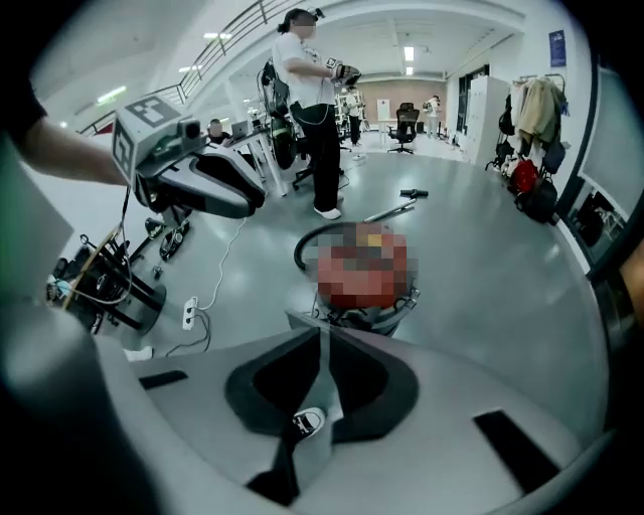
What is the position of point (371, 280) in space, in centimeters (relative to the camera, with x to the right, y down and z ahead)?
(10.8, 6.0, 32.5)

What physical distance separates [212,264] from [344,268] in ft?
4.341

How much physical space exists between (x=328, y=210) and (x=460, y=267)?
105.6cm

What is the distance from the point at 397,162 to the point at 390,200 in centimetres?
123.2

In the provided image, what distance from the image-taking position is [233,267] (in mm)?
1100

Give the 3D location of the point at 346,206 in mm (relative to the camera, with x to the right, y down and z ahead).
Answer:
(215, -422, 1344)

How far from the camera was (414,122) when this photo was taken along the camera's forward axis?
2277 millimetres

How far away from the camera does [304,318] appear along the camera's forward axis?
0.316 meters

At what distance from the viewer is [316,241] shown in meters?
1.100

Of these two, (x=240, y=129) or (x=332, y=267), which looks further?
(x=240, y=129)

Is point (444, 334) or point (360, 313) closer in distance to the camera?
point (360, 313)

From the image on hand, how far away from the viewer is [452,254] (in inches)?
31.67

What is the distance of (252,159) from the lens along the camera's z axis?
2.243 metres

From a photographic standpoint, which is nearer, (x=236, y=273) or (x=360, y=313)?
(x=360, y=313)

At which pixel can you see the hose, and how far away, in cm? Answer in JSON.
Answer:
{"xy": [299, 253], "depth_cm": 103.6}

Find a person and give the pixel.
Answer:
(311, 111)

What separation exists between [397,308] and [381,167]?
2142mm

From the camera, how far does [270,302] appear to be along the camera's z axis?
2.755ft

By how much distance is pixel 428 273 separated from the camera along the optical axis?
0.768 m
